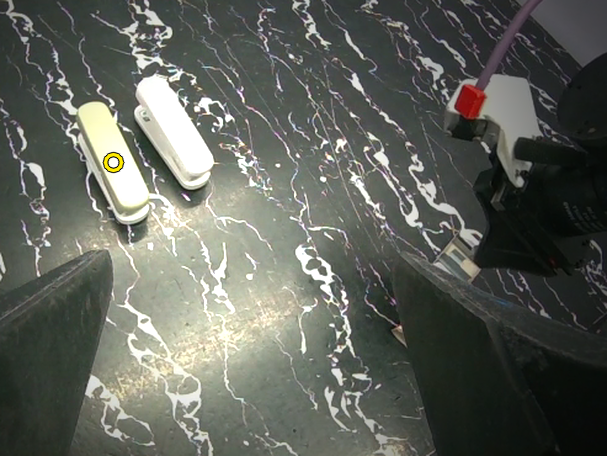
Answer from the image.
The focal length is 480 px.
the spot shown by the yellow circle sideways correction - 12.0 cm left
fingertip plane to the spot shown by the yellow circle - 20.2 cm
